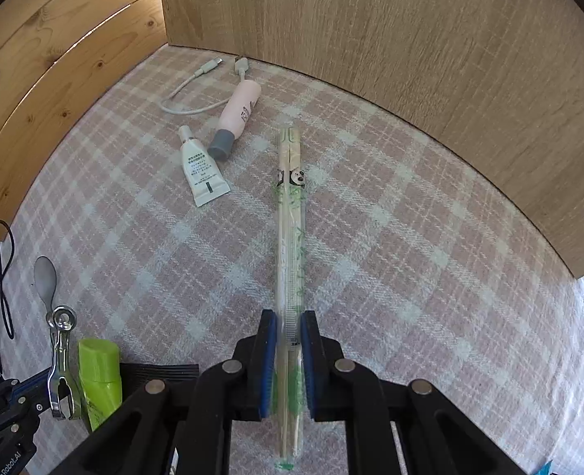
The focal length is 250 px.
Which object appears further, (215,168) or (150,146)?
(150,146)

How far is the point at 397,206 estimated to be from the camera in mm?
167

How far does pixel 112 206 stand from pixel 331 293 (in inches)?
7.79

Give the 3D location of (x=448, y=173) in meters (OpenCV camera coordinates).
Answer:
(0.127, -0.054, 0.174)

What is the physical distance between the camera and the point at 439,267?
5.97 inches

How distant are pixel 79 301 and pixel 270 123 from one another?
22.8 centimetres

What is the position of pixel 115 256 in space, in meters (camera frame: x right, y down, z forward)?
(-0.143, 0.013, 0.169)

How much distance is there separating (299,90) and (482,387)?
292mm

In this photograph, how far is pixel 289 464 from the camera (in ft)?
0.316

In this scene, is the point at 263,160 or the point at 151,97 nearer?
the point at 263,160

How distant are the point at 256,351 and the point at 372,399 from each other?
0.045 metres

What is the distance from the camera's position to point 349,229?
0.164 m

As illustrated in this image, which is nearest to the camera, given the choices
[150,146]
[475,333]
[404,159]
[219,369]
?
[219,369]

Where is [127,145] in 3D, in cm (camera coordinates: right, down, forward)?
(-16.6, -9.6, 20.6)

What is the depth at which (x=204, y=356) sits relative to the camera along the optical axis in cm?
14.3

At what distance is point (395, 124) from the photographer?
19.0 cm

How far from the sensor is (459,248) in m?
0.155

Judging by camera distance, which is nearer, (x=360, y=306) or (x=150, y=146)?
(x=360, y=306)

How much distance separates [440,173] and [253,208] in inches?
5.86

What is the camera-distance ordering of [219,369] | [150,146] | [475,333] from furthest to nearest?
[150,146] → [475,333] → [219,369]

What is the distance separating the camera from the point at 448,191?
0.169 m

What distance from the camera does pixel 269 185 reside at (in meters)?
0.176

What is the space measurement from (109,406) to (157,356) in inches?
2.15
